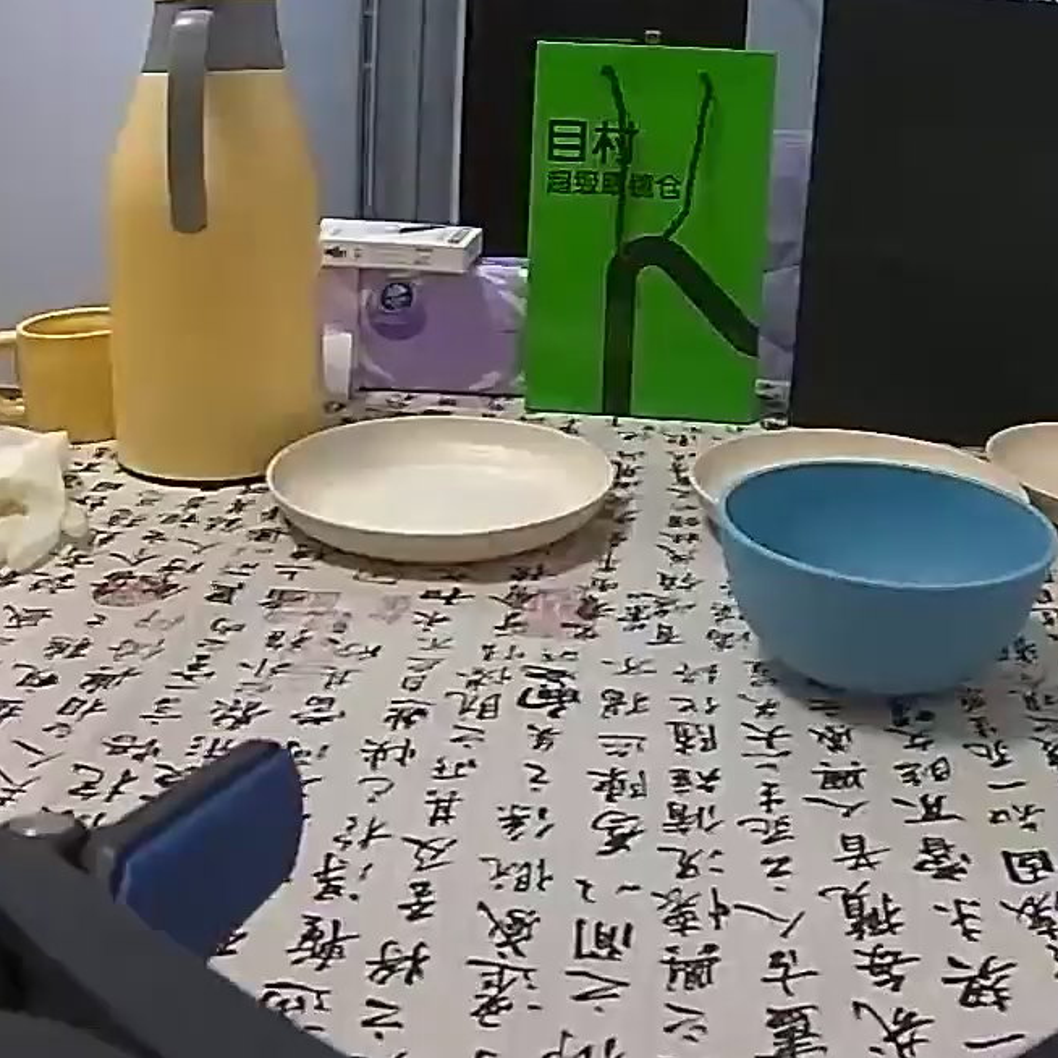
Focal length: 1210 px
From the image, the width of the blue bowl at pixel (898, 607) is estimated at 13.2 cm.
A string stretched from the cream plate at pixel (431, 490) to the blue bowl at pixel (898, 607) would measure 36.3 cm.
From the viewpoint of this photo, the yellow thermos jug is 67.9 cm away.
